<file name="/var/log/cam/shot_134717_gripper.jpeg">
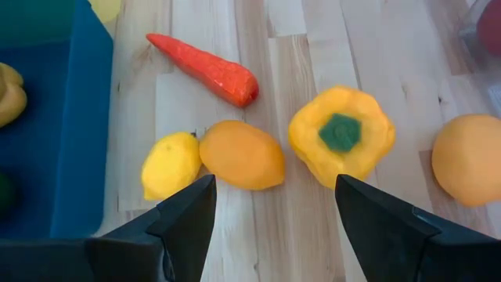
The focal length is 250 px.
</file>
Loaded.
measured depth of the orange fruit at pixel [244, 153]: 20.5 cm
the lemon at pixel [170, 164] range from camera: 21.7 cm
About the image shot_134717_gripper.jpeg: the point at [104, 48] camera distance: 28.1 cm
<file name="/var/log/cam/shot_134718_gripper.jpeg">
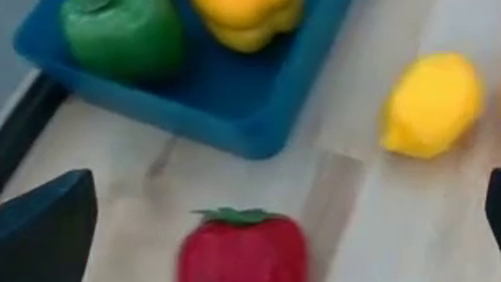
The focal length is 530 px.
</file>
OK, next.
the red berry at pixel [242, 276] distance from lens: 23.9 cm
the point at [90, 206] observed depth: 10.6 cm
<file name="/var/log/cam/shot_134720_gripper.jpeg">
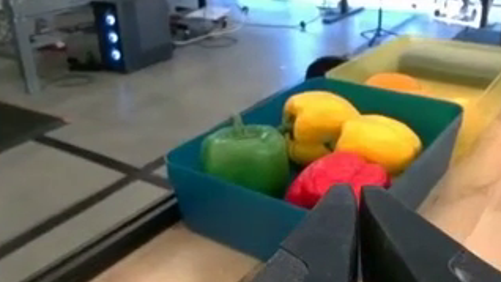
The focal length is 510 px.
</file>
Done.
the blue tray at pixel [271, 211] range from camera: 36.9 cm
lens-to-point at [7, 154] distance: 257.1 cm
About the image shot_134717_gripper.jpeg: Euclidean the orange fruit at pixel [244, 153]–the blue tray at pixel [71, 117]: 15.2 cm
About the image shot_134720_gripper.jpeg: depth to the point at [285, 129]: 53.5 cm
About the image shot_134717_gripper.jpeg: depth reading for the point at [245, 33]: 29.2 cm
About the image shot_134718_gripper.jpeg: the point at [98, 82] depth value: 30.9 cm
